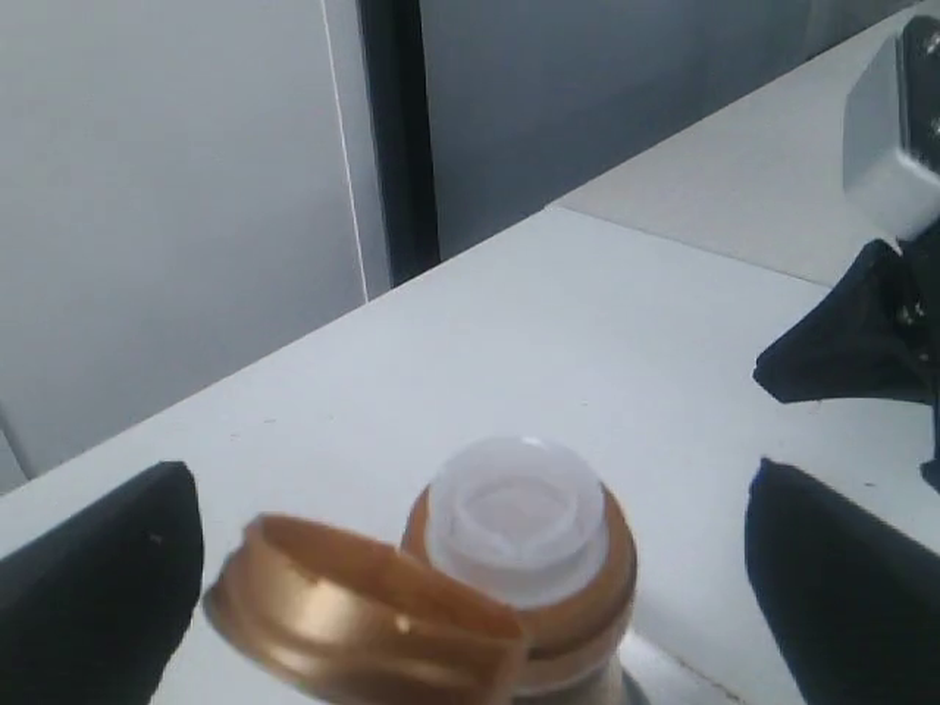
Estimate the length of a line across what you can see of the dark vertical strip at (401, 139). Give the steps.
Real size ≈ 7.4 cm
Edges: (377, 142), (429, 137)
Apparent size = √((429 − 377)² + (142 − 137)²) = 52 px
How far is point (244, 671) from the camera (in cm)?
36.3
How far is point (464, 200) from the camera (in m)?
1.127
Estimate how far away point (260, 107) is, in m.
0.878
